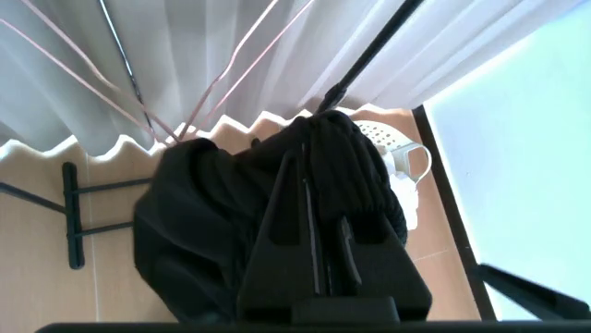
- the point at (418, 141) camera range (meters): 1.7
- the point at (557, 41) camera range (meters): 1.1
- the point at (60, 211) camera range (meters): 1.0
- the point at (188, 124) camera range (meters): 1.2
